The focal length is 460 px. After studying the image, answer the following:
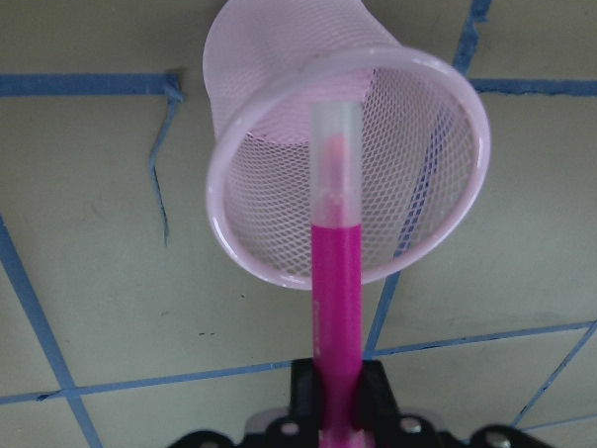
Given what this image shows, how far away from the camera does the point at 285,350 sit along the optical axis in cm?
36.8

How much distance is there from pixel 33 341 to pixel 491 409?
488 mm

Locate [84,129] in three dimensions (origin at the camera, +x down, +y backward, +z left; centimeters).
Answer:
(-4.4, -21.2, 9.9)

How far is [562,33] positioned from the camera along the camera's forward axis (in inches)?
8.92

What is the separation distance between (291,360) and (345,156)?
0.287 m

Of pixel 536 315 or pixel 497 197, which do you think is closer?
pixel 497 197

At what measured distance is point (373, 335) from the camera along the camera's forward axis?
1.242 feet

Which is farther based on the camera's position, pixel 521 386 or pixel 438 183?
pixel 521 386

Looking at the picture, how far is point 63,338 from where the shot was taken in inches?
12.05

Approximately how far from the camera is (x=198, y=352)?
1.137ft

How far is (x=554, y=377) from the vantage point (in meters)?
0.509

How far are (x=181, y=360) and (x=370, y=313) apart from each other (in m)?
0.148

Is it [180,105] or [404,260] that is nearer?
[404,260]

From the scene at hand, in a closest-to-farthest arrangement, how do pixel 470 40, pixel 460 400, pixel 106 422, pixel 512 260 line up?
pixel 470 40
pixel 512 260
pixel 106 422
pixel 460 400

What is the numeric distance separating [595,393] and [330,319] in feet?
1.974

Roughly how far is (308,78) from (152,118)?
0.404ft

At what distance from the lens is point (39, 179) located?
8.86 inches

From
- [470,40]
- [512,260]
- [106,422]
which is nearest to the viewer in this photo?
[470,40]

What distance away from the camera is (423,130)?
0.556ft

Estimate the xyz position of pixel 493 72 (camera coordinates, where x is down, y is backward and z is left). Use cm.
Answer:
(-7.8, -23.4, -10.1)

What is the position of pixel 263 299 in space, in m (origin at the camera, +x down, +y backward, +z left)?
(0.052, -0.320, 0.024)

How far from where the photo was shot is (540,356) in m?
0.468

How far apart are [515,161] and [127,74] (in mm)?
224
